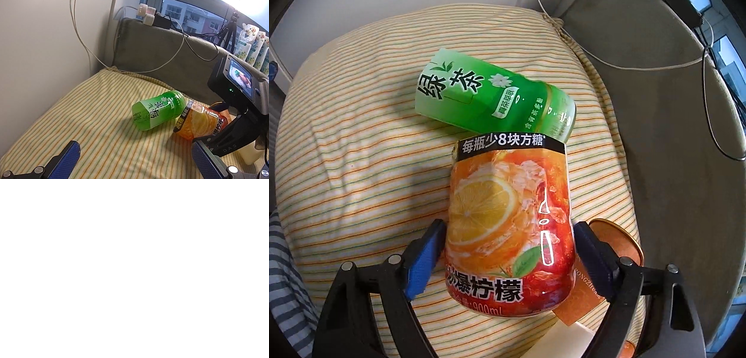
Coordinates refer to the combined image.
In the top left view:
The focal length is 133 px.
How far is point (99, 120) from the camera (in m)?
0.262
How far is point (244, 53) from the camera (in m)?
0.465
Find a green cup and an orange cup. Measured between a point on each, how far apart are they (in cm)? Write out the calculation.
Green cup: pixel (157, 109), depth ~ 24.6 cm
Orange cup: pixel (198, 121), depth ~ 22.6 cm
Offset in the image plane ~ 7.9 cm
Depth offset = 24.6 - 22.6 = 2.0 cm
Total distance = sqrt(offset in the image plane**2 + depth offset**2) = sqrt(7.9**2 + 2.0**2) = 8.1 cm
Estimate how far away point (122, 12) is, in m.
0.484
